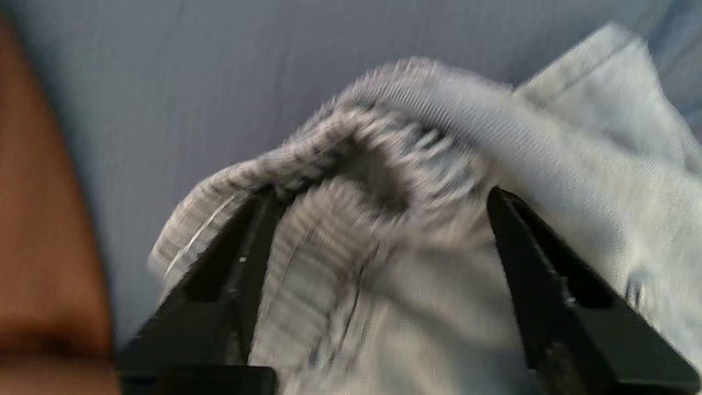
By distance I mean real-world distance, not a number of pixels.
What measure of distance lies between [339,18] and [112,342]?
0.230 metres

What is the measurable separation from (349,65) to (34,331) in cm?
22.2

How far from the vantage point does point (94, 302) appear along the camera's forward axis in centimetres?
19.9

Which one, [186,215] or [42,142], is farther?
[42,142]

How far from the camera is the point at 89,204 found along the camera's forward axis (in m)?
0.198

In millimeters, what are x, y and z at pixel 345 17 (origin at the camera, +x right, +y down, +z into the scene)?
(-3, -107, 210)

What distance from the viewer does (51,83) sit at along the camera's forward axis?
7.36 inches

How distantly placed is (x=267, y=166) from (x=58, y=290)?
0.521 feet

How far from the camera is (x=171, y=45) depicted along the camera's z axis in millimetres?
197

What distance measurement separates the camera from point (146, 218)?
208 mm

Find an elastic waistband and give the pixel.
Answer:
(395, 109)

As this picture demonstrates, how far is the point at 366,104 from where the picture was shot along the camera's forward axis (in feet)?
0.377

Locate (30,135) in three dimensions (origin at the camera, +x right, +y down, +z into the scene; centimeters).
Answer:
(-15.6, -3.0, 17.1)

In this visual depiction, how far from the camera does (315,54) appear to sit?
0.210 metres

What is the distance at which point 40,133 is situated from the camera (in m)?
0.174

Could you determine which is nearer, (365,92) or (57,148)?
(365,92)

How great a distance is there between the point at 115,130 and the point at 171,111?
3.3 cm
